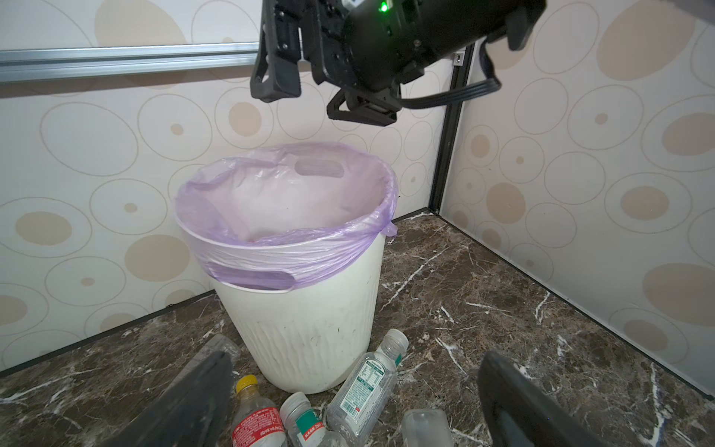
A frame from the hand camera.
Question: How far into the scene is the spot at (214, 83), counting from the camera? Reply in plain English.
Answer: About 423 millimetres from the camera.

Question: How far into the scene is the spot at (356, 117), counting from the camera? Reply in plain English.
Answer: About 277 millimetres from the camera.

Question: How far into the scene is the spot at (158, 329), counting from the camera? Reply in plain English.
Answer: About 488 millimetres from the camera.

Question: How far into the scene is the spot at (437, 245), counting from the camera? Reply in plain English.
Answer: About 674 millimetres from the camera.

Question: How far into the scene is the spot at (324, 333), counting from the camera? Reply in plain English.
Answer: About 305 millimetres from the camera.

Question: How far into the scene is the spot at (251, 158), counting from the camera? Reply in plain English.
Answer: About 397 millimetres from the camera.

